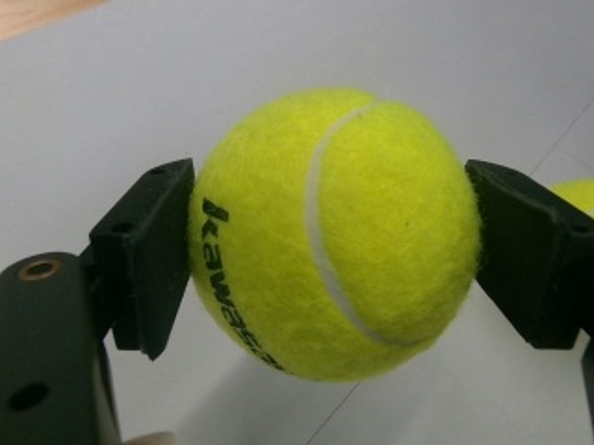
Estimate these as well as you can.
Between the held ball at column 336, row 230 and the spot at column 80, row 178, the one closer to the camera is the held ball at column 336, row 230.
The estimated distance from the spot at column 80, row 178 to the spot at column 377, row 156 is 18.5 centimetres.
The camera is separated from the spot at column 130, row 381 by 16.2 centimetres.
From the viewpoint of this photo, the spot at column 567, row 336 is 8.3 centimetres away.
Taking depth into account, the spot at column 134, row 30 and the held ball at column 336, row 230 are 26.9 centimetres apart.
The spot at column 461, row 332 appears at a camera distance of 18.6 centimetres.
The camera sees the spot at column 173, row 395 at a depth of 16.1 centimetres.
